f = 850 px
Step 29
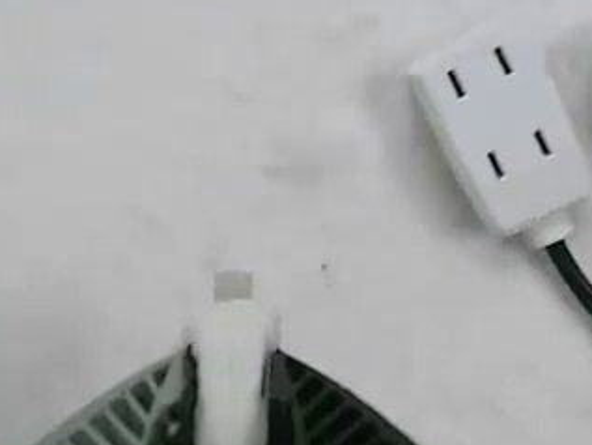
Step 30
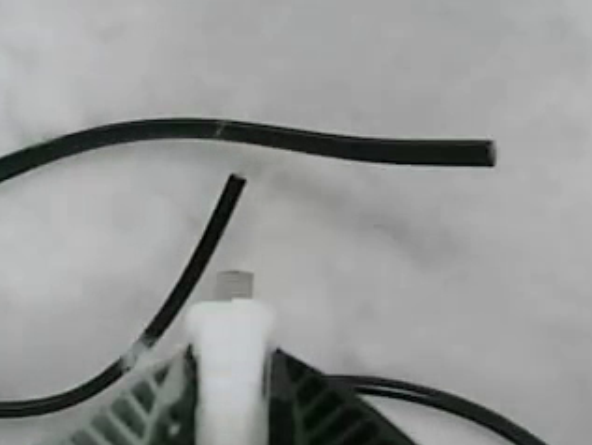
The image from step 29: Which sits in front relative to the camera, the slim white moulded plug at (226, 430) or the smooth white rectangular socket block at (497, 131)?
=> the slim white moulded plug
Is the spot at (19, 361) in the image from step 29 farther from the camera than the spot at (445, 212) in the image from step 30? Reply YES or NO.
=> YES
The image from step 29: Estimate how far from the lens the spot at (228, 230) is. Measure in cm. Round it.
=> roughly 22 cm
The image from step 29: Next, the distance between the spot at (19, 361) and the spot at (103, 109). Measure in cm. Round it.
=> roughly 8 cm
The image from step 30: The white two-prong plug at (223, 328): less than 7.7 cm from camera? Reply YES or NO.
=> NO
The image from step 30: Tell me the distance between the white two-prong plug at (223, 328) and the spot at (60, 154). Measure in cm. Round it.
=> roughly 5 cm
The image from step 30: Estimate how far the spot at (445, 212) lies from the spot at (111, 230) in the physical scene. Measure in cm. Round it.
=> roughly 6 cm
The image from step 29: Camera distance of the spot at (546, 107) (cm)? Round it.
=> roughly 20 cm
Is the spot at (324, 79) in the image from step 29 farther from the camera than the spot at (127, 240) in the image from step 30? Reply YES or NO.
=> YES
